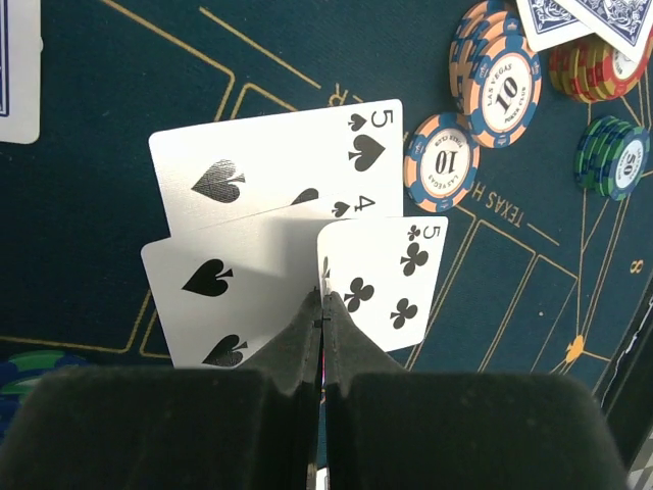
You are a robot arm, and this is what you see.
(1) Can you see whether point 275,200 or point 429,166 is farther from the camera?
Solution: It would be point 429,166.
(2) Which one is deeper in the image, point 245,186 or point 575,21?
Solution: Point 575,21 is the farther one.
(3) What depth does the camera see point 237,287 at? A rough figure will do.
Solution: I'd estimate 13 centimeters.
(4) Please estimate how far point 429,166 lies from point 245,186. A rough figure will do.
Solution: Close to 7 centimeters.
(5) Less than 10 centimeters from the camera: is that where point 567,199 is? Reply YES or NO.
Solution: NO.
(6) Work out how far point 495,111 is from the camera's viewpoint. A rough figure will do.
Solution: 15 centimeters.
